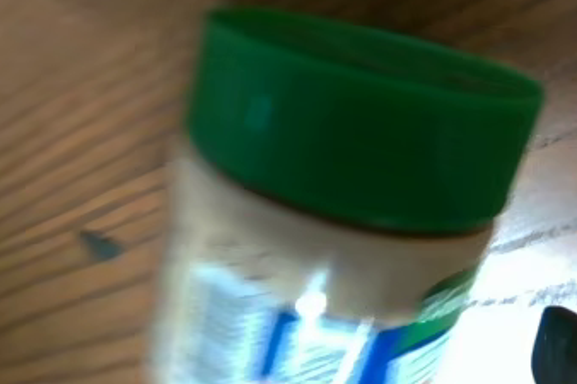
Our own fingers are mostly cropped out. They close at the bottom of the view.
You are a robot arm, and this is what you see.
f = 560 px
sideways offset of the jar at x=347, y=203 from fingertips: right 17 millimeters
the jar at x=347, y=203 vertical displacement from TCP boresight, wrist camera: up 30 millimeters
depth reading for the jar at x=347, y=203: 86 millimeters
